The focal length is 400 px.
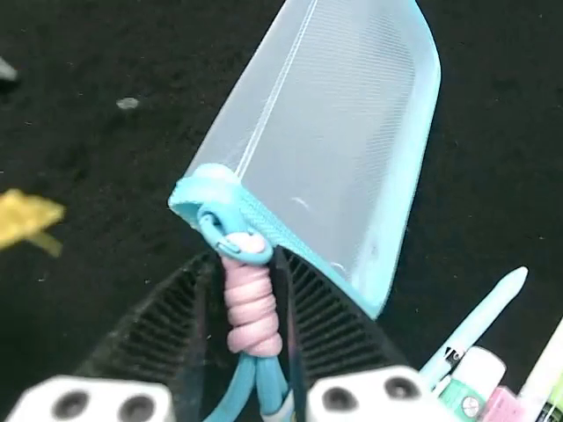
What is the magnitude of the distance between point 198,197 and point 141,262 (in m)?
0.12

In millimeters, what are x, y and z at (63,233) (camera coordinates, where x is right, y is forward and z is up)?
(-122, 229, -15)

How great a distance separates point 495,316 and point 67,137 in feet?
0.93

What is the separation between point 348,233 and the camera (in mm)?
210

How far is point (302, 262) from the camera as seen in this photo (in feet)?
0.38

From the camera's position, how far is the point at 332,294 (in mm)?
104

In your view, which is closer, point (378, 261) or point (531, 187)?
point (378, 261)

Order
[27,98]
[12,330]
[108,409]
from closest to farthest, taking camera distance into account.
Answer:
[108,409] < [12,330] < [27,98]

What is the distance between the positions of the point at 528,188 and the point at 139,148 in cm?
25.9

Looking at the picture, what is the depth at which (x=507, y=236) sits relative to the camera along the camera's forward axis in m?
0.26

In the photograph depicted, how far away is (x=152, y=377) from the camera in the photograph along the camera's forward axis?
0.08 meters

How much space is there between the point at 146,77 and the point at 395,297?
0.21 metres

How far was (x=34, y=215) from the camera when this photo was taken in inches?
9.06

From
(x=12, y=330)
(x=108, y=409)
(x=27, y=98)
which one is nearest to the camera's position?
(x=108, y=409)

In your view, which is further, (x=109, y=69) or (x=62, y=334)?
(x=109, y=69)

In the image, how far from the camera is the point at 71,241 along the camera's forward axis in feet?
0.75

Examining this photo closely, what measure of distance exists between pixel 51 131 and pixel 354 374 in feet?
0.80

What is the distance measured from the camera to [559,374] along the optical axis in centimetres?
22.5

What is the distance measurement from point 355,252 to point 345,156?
0.173ft

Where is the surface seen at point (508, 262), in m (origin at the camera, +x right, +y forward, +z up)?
(0.146, 0.252, -0.035)

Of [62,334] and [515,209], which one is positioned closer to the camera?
[62,334]

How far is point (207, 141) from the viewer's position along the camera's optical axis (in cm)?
25.6

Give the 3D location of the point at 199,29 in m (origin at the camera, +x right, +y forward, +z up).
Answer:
(-0.056, 0.290, 0.128)
